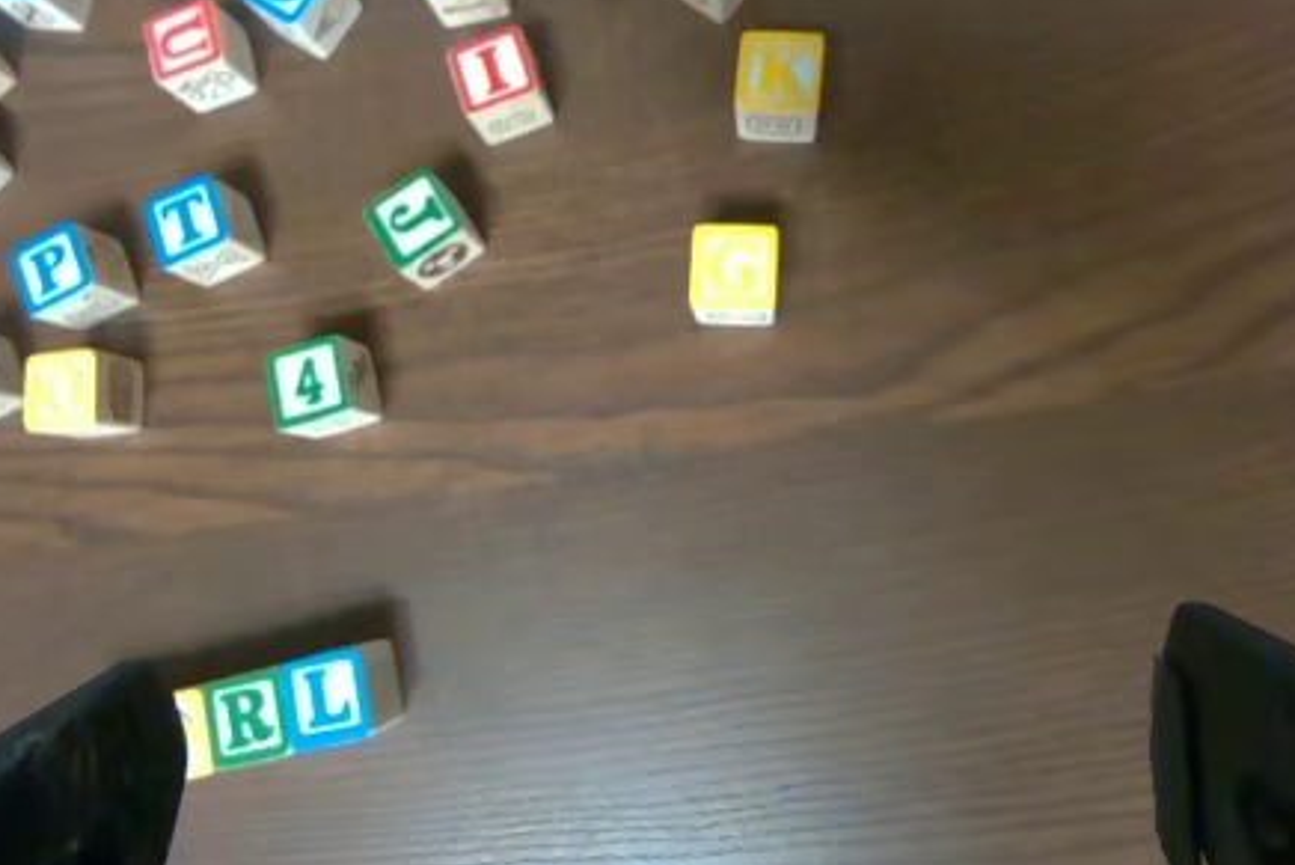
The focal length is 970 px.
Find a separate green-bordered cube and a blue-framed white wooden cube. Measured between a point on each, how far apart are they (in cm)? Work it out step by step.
Separate green-bordered cube: pixel (322, 373), depth ≈ 35.3 cm
Blue-framed white wooden cube: pixel (203, 221), depth ≈ 37.0 cm
Difference in the image plane ≈ 7.8 cm
Depth difference = 37.0 - 35.3 = 1.7 cm
Straight-line distance = sqrt(difference in the image plane^2 + depth difference^2) = sqrt(7.8^2 + 1.7^2) = 8.0 cm
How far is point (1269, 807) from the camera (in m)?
0.082
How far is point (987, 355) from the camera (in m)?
0.351
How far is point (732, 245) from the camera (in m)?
0.339
